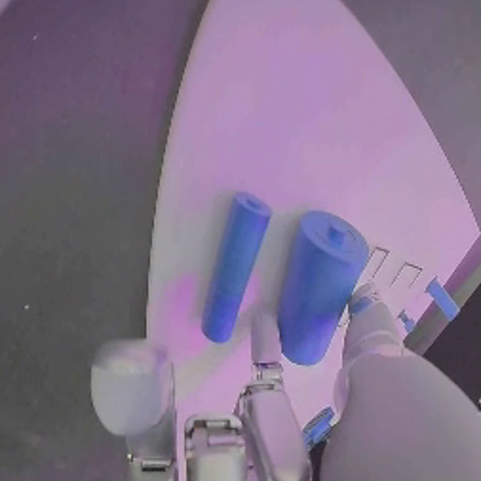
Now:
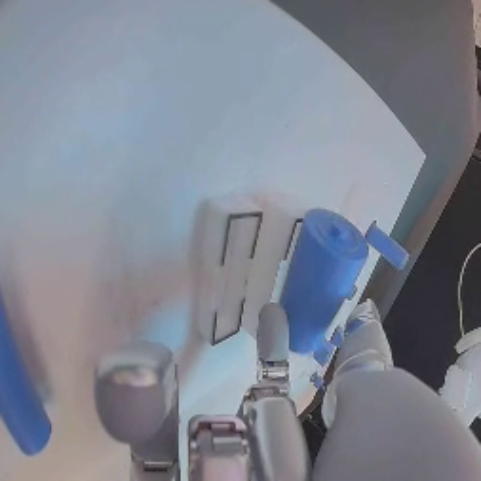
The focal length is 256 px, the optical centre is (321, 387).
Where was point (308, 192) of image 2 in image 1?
[406, 245]
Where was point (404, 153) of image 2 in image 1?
[466, 229]
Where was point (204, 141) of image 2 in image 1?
[373, 195]
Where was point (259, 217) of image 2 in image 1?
[386, 253]
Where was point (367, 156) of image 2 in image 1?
[444, 228]
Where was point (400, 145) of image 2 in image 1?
[465, 223]
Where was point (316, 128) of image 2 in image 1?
[423, 204]
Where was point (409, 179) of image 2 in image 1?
[464, 249]
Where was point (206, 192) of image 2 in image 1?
[362, 225]
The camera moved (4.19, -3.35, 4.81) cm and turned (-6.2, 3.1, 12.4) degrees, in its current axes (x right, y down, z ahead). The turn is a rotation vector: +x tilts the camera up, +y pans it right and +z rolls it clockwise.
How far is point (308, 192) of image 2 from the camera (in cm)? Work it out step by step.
In image 1: (406, 245)
Lens distortion: too large to triangulate
Depth by eye ≈ 13.0 cm
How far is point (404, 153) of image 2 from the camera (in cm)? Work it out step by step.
In image 1: (466, 229)
Lens distortion: too large to triangulate
Depth by eye ≈ 19.5 cm
